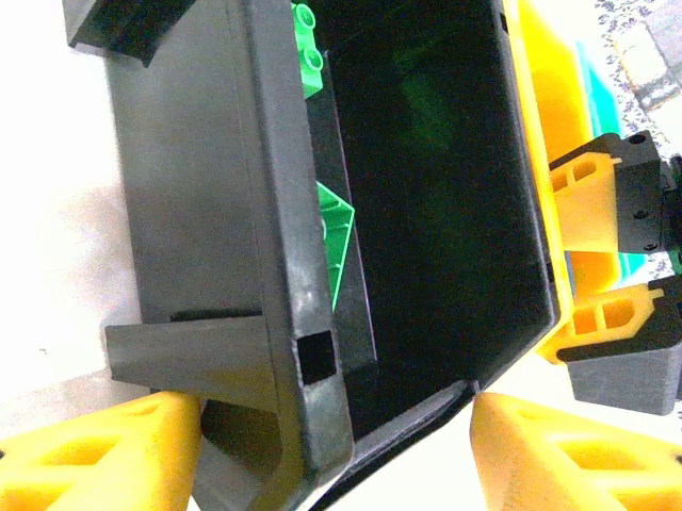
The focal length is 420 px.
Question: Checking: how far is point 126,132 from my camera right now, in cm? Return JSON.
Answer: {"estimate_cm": 11.3}

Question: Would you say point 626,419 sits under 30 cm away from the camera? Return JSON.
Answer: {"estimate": false}

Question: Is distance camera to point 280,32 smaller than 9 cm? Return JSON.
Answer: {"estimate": true}

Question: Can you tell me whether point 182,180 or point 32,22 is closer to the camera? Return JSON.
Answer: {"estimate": "point 182,180"}

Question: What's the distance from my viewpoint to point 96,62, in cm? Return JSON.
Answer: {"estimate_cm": 12.0}

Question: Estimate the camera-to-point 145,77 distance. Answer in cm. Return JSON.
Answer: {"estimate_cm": 10.1}

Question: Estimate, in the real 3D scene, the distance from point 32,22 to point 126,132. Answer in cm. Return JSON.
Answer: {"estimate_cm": 3.6}

